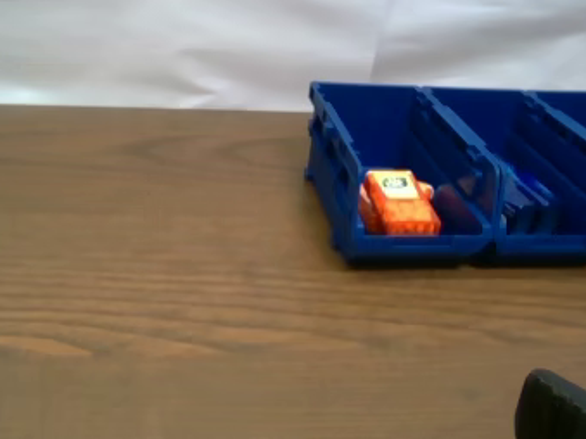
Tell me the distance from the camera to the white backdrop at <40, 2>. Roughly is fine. About 52 centimeters.
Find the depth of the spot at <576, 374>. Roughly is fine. About 35 centimeters.
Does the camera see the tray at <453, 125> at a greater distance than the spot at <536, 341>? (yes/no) Yes.
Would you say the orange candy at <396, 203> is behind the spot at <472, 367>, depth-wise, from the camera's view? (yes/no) Yes.
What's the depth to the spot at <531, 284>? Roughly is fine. About 42 centimeters.
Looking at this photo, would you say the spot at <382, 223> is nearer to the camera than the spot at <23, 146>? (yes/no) Yes.
